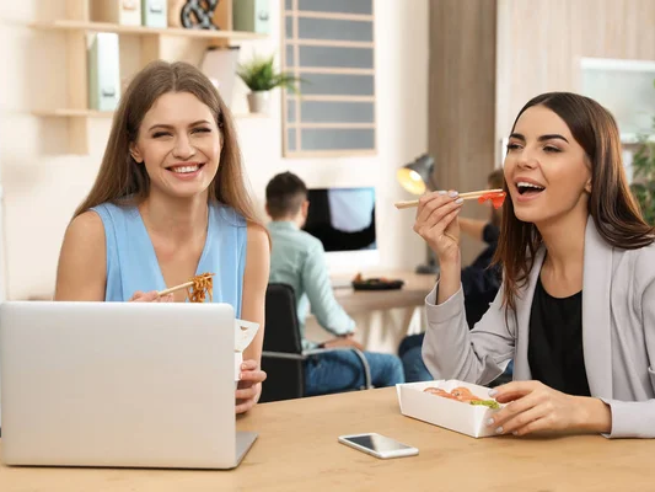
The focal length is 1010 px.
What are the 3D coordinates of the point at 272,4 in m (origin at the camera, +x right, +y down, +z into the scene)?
(-0.25, -1.09, 4.54)

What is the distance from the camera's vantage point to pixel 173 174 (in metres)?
2.14

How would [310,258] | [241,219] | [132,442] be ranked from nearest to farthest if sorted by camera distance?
[132,442] < [241,219] < [310,258]

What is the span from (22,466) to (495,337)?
1007 millimetres

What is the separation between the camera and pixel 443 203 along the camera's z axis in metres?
2.00

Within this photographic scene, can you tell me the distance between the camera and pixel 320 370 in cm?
351

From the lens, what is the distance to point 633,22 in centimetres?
507

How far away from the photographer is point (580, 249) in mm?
2010

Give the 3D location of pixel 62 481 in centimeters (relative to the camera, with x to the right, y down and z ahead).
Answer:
(-38, 34, 145)

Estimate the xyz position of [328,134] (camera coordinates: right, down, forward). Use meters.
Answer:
(0.01, -0.53, 4.79)

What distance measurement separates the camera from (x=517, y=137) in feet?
6.65

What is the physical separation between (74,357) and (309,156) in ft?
10.8

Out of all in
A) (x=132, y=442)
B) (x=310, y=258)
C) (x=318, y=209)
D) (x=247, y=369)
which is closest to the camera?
(x=132, y=442)

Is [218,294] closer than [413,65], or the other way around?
[218,294]

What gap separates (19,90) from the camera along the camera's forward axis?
3.88 metres

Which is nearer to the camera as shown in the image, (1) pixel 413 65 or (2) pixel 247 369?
(2) pixel 247 369

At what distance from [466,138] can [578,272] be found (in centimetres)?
287

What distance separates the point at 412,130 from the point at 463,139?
327mm

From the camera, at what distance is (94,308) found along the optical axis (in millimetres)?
1464

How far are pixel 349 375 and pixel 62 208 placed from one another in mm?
1359

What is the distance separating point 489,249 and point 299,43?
55.3 inches

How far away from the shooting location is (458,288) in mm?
2027

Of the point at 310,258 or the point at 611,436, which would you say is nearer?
the point at 611,436
